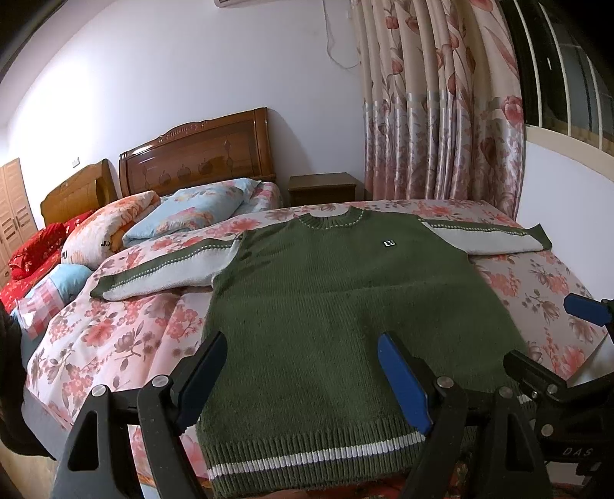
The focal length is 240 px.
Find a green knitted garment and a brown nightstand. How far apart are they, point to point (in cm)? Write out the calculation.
Green knitted garment: at (301, 408), depth ≈ 19.7 cm
Brown nightstand: at (325, 187), depth ≈ 157.2 cm
Difference across the image ≈ 71.0 cm
Depth difference = 157.2 - 19.7 = 137.5 cm
Total distance = sqrt(difference across the image^2 + depth difference^2) = sqrt(71.0^2 + 137.5^2) = 154.7 cm
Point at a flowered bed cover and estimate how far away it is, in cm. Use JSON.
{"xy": [118, 345], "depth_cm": 27.7}
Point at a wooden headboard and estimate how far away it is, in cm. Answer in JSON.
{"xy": [225, 147], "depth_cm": 163.1}
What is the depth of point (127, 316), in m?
0.33
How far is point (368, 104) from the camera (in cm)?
124.8
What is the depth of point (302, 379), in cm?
22.2
